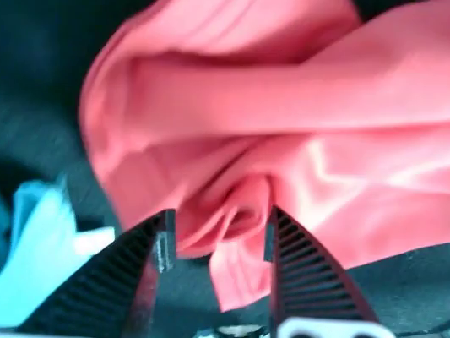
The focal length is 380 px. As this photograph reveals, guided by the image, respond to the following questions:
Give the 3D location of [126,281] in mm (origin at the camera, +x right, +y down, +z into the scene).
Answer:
(-24, 28, 94)

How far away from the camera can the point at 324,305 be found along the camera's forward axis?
88mm

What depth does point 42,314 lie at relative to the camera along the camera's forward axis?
0.081 meters

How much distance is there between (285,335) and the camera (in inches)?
3.05

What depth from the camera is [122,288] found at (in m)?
0.092

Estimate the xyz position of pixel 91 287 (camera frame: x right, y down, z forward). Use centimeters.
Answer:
(-3.2, 2.8, 9.1)

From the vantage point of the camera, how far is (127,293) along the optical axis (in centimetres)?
9.0

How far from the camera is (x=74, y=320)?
81mm

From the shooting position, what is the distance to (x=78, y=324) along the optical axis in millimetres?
80

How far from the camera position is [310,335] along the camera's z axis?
7.9 cm
